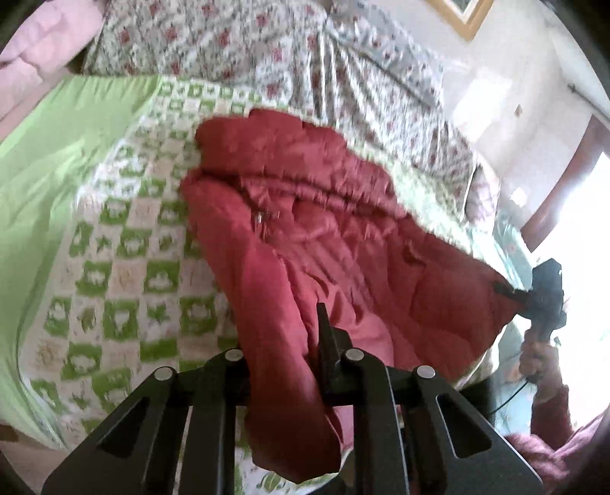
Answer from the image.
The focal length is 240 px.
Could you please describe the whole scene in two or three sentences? A red padded jacket is spread on a bed covered in green and patterned fabric, with floral bedding behind it. Black gripper jaws reach in from the bottom edge, and on the right a person's hand holds another black device near the jacket's sleeve. Bright light comes in from the right side of the room.
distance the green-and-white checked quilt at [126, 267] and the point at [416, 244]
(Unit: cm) approx. 47.0cm
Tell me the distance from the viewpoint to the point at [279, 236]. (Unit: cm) approx. 30.3cm
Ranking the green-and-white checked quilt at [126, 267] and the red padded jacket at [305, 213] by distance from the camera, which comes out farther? the red padded jacket
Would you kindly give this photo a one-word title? Laundry
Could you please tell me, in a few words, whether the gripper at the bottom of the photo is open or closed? It looks open.
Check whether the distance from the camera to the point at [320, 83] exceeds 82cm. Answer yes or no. no
